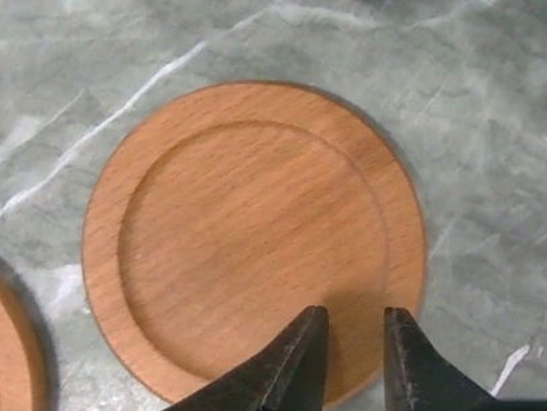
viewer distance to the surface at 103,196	16 cm
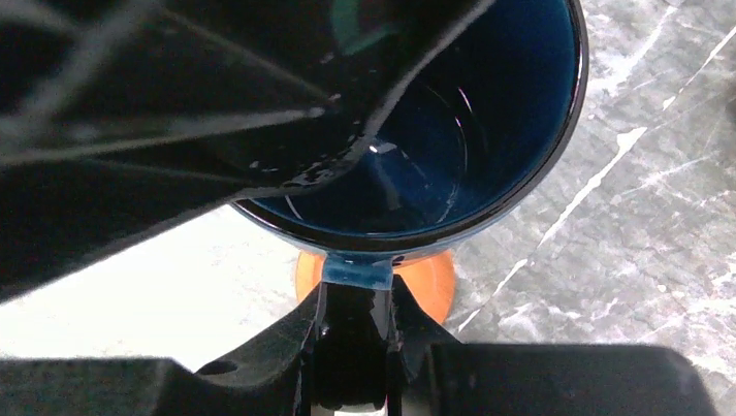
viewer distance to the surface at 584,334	25 cm
